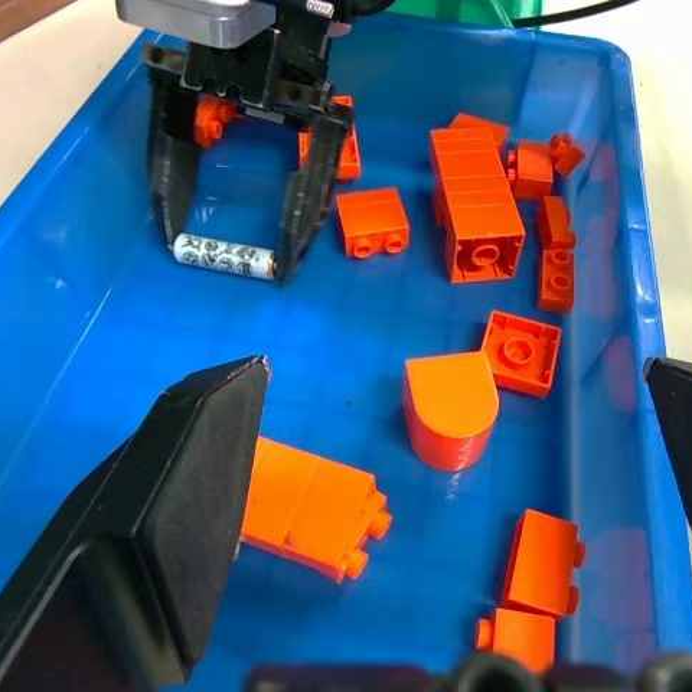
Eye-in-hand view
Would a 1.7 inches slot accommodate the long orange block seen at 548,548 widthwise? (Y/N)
Y
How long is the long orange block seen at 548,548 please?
My estimate is 1.2 inches.
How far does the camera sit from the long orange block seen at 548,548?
Approximately 7.1 inches.
